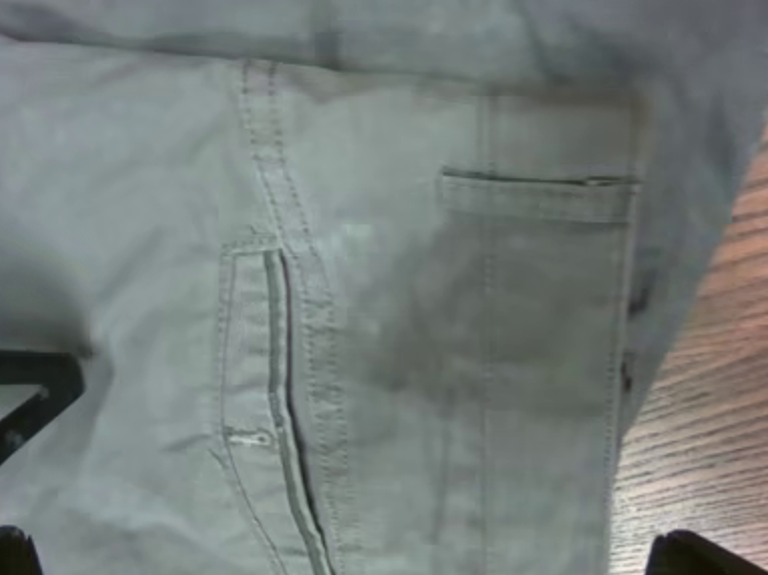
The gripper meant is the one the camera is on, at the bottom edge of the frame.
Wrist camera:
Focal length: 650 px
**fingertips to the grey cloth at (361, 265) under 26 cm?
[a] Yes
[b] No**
[a] Yes

